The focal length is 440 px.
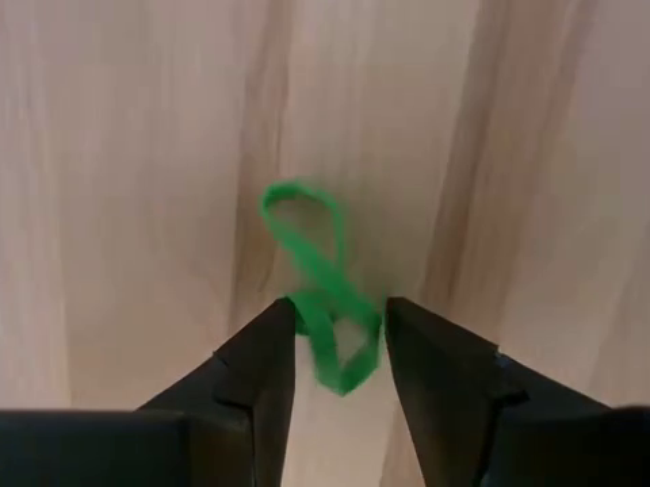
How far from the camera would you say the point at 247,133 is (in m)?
0.102

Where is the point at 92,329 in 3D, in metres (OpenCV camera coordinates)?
(-0.065, 0.024, 0.118)

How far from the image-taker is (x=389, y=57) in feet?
0.316

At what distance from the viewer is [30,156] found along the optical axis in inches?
4.13

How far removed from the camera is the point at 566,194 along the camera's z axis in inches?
4.07

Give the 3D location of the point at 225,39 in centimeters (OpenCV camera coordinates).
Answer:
(-2.2, -4.5, 9.6)

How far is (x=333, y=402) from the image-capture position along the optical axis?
122mm

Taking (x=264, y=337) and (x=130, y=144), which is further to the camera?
(x=130, y=144)

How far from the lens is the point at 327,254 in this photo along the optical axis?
10.9cm

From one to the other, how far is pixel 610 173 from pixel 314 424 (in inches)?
3.84

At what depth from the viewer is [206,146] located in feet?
0.338

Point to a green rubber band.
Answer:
(313, 276)

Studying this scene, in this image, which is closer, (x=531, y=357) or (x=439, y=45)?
(x=439, y=45)

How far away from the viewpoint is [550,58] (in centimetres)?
9.5

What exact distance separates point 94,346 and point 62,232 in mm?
34

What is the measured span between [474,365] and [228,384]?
3.9 cm

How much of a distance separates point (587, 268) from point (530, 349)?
0.081 ft
